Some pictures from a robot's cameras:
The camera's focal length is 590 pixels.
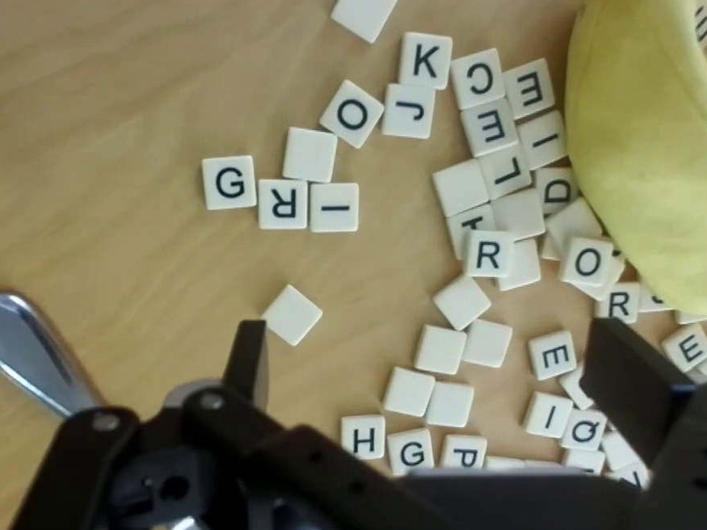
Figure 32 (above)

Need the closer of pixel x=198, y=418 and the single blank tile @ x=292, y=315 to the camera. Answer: pixel x=198, y=418
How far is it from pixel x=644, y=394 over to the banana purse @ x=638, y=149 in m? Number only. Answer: 0.115
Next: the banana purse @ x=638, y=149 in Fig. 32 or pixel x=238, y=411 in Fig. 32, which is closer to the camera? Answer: pixel x=238, y=411 in Fig. 32
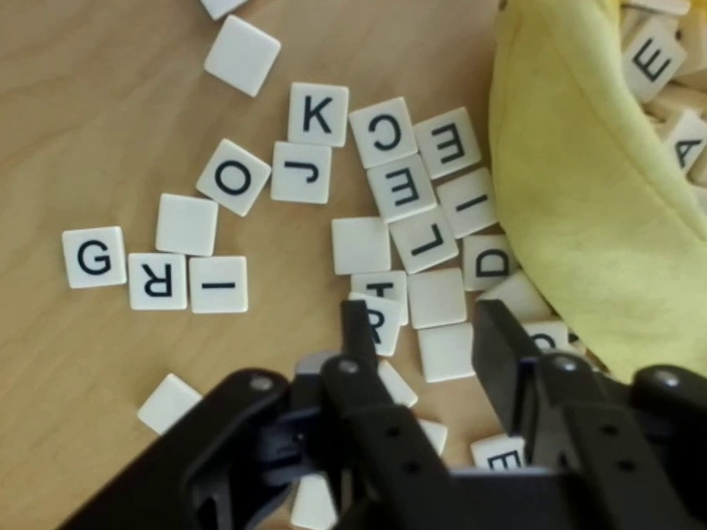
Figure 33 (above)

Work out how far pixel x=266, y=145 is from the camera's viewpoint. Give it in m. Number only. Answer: 0.195
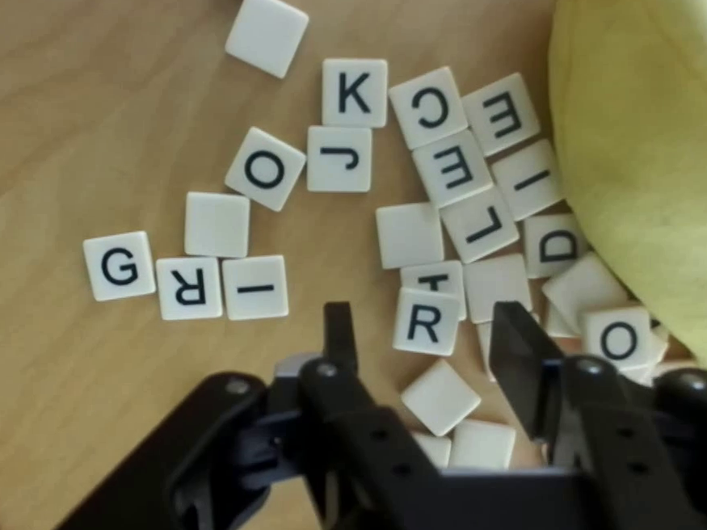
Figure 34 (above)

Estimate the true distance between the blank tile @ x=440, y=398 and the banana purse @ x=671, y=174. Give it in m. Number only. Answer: 0.092
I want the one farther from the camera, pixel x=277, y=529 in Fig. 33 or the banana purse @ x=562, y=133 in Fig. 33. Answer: pixel x=277, y=529 in Fig. 33
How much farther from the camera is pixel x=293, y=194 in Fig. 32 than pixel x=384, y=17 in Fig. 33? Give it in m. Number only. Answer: 0.035
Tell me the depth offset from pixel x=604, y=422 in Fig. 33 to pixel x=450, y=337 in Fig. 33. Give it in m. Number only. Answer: 0.107
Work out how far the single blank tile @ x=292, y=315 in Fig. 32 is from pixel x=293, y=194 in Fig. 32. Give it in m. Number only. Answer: 0.050
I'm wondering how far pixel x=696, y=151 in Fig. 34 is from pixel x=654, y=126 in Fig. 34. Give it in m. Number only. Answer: 0.011
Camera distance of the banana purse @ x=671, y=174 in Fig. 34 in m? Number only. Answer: 0.148
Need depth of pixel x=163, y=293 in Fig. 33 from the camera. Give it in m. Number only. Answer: 0.196
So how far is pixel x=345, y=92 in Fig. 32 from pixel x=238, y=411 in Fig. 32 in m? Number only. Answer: 0.148
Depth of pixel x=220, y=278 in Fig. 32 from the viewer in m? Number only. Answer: 0.233
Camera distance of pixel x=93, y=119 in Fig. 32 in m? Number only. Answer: 0.211
